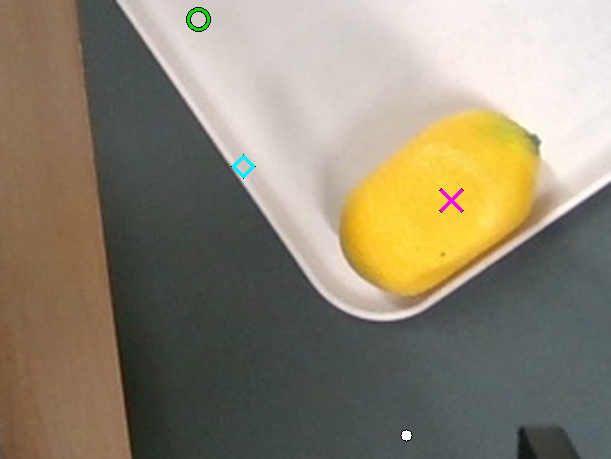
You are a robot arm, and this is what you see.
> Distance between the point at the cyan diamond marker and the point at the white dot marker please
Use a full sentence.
Taking depth into account, the point at the cyan diamond marker and the point at the white dot marker are 133 mm apart.
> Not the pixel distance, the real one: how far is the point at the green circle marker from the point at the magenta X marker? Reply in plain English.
Straight-line distance, the point at the green circle marker to the point at the magenta X marker: 144 mm.
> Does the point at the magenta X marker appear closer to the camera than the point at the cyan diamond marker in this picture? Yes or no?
yes
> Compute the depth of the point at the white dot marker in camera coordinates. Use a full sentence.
The point at the white dot marker has a depth from the camera of 376 mm.
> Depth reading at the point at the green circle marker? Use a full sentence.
The depth of the point at the green circle marker is 376 mm.
